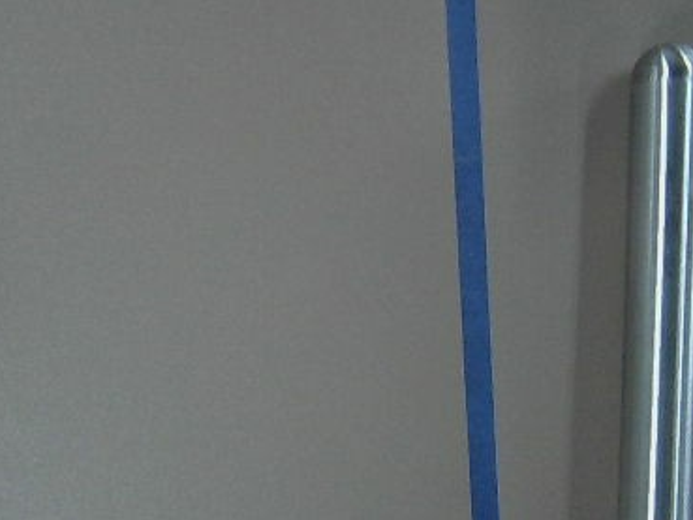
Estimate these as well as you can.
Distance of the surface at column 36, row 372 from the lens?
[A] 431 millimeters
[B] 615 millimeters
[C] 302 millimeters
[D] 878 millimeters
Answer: [C] 302 millimeters
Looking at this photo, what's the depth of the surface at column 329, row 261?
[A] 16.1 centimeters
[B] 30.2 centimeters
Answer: [B] 30.2 centimeters
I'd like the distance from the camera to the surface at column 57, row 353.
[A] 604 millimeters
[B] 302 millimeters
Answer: [B] 302 millimeters
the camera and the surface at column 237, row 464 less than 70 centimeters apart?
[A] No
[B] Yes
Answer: [B] Yes
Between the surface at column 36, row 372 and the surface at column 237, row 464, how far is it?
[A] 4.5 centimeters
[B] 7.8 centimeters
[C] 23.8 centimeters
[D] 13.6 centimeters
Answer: [B] 7.8 centimeters
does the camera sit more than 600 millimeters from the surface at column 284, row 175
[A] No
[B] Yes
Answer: [A] No
